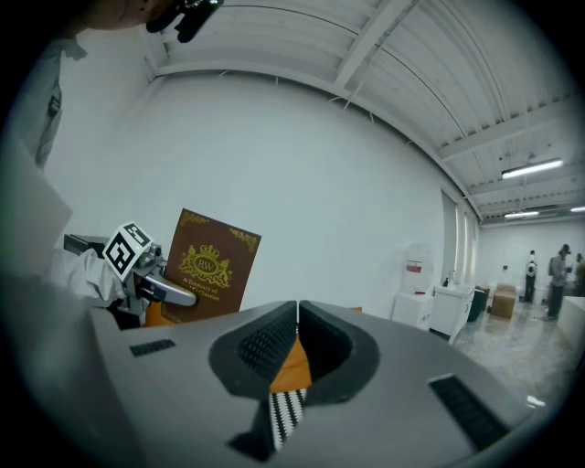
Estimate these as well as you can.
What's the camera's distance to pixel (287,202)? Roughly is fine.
93cm
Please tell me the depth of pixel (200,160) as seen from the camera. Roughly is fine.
81cm
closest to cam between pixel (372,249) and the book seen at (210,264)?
the book seen at (210,264)
